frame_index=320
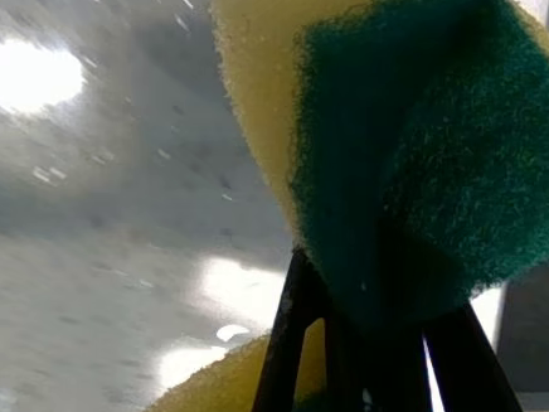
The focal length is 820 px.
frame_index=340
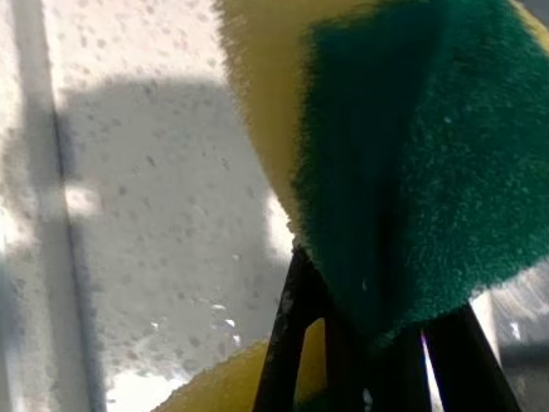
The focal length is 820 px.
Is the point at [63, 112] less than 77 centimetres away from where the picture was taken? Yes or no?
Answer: yes
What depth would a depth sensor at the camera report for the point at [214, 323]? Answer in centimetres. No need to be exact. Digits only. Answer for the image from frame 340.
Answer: 30
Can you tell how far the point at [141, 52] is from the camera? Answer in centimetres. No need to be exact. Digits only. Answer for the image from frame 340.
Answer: 31
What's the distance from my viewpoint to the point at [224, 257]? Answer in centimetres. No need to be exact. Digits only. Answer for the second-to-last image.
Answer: 22
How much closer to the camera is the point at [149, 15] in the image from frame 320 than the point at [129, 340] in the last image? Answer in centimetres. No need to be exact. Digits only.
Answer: 10
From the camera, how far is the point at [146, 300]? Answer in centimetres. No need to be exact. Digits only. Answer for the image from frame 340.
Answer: 31
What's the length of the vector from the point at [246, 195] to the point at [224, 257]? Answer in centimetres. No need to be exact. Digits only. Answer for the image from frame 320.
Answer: 2
